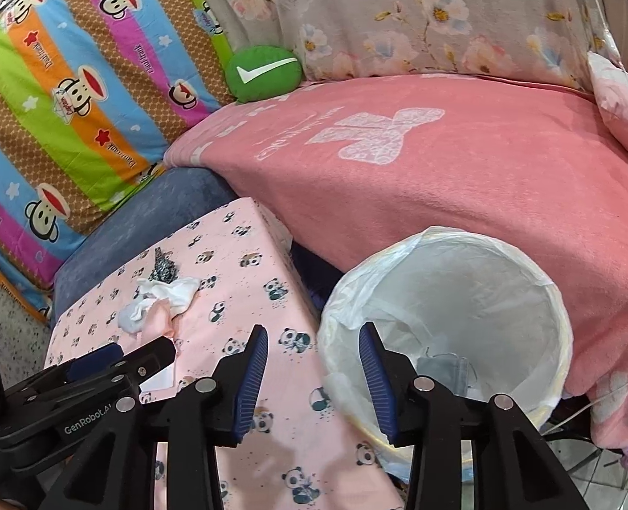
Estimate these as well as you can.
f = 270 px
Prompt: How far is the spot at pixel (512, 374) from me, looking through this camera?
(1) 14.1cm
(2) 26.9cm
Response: 2

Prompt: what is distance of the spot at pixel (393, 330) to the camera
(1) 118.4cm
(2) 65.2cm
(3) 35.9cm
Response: 3

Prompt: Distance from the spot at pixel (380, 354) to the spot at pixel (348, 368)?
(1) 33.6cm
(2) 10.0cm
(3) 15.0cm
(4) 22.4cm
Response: 3

